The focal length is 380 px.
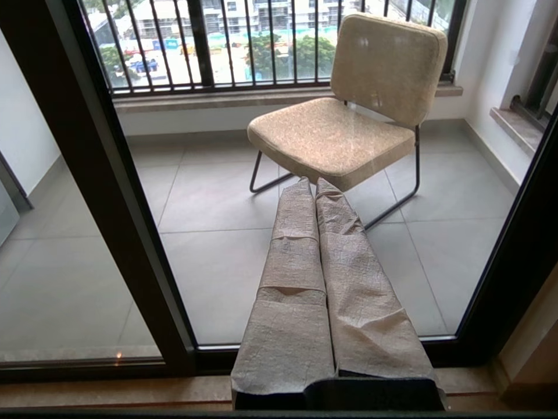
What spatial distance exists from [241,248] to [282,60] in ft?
3.594

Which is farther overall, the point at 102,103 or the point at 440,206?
the point at 440,206

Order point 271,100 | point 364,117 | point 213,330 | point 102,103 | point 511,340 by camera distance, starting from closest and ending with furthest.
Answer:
point 102,103
point 511,340
point 213,330
point 364,117
point 271,100

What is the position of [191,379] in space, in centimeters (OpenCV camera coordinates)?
(-27.3, 53.4, 118.3)

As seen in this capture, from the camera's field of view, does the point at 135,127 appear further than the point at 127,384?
Yes

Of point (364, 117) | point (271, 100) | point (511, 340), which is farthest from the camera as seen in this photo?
point (271, 100)

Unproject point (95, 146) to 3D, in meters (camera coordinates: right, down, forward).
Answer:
(-0.330, -0.113, 0.687)

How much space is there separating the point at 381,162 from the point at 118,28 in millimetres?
1562

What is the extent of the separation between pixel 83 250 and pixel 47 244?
0.629 ft

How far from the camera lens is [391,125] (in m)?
1.589

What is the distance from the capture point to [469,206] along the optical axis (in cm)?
167.3

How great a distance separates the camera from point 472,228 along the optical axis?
1582 mm

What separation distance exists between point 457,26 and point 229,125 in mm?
1312

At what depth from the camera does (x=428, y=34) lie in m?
1.355

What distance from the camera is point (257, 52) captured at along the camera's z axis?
2.062 metres

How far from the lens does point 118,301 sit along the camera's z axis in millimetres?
1474

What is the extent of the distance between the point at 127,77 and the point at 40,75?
5.688 feet

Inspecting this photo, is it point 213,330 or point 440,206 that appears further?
point 440,206

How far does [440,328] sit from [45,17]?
1.326 m

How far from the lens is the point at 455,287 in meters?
1.386

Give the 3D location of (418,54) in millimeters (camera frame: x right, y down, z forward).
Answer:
(519, -573, 1419)

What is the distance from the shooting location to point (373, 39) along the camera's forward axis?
5.065 feet

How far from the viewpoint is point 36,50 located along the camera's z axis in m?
0.584
